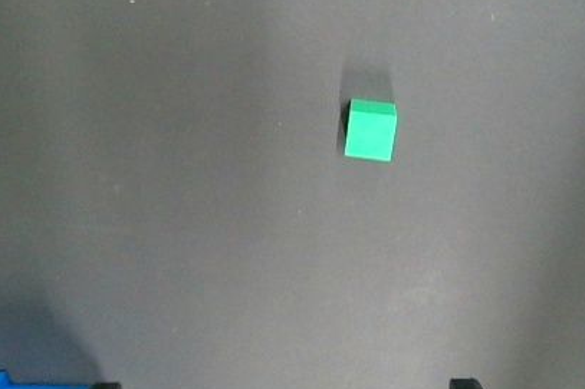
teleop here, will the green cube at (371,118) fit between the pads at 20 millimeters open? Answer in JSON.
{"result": false}

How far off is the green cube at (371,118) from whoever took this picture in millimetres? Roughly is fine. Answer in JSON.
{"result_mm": 418}

